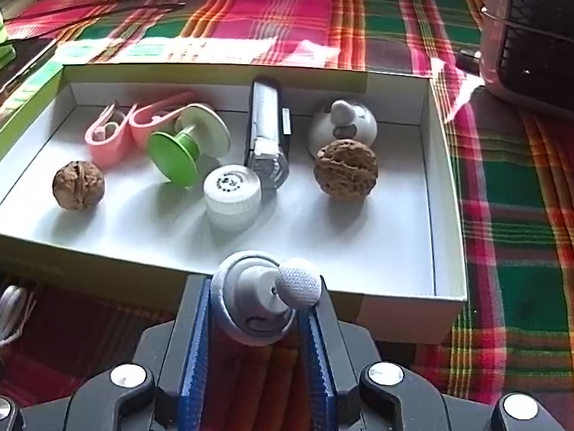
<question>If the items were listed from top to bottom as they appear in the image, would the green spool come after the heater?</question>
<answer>Yes.</answer>
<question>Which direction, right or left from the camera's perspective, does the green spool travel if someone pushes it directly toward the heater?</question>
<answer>Right.</answer>
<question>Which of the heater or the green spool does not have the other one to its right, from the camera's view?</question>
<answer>The heater.</answer>
